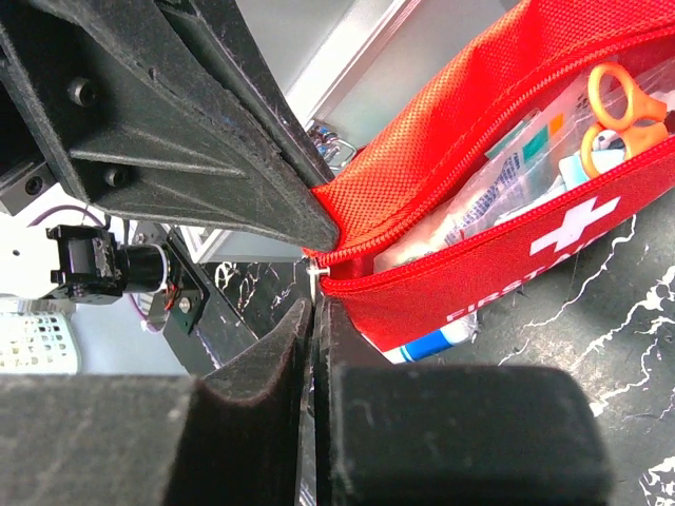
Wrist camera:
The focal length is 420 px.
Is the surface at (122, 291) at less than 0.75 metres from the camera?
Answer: Yes
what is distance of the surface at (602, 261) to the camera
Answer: 0.238 metres
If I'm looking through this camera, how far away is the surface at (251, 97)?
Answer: 0.110 metres
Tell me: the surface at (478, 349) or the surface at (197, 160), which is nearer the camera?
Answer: The surface at (197, 160)
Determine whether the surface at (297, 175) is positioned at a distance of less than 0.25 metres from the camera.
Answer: Yes
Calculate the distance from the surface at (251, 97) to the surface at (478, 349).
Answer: 0.235 metres
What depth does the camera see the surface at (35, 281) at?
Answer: 0.404 metres
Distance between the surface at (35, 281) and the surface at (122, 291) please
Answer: 0.100 metres
